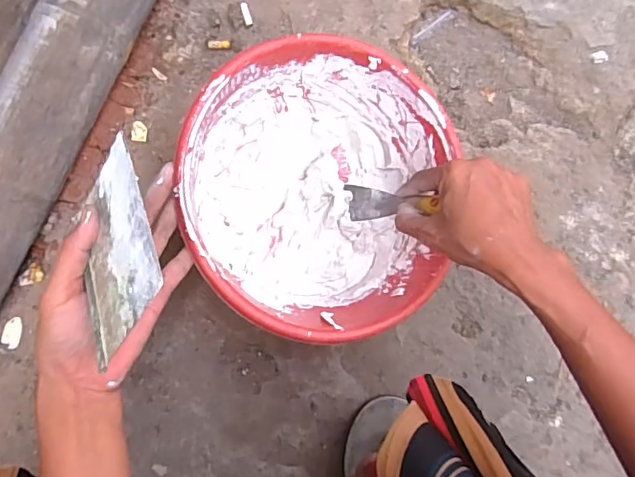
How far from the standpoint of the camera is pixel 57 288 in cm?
33.1

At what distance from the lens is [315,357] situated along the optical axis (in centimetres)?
54.7

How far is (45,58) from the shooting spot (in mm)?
451

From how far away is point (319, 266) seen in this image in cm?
52.8

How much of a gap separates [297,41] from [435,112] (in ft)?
0.466

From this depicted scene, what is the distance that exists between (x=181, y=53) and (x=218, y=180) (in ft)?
0.531

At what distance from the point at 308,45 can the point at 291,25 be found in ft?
0.448

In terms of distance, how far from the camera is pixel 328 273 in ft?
1.730

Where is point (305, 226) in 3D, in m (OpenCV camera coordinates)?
(-0.012, -0.012, 0.531)

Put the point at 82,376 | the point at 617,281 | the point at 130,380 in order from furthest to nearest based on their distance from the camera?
the point at 617,281
the point at 130,380
the point at 82,376

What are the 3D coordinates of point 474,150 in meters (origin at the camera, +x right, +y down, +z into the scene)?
(0.175, -0.099, 0.580)

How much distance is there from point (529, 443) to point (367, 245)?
0.273 meters

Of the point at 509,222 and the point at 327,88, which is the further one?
the point at 327,88

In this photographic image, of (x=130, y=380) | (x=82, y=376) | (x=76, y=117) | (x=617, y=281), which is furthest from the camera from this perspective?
(x=617, y=281)

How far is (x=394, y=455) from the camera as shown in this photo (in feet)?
1.024

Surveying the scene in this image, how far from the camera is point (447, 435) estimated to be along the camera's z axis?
1.069ft

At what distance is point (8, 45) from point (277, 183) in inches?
10.71

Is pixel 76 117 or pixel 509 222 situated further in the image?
pixel 76 117

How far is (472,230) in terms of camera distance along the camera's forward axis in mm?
367

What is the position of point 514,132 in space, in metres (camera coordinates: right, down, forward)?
(0.226, -0.121, 0.594)

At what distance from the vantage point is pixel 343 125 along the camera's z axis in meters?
0.540

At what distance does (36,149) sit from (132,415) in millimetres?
269
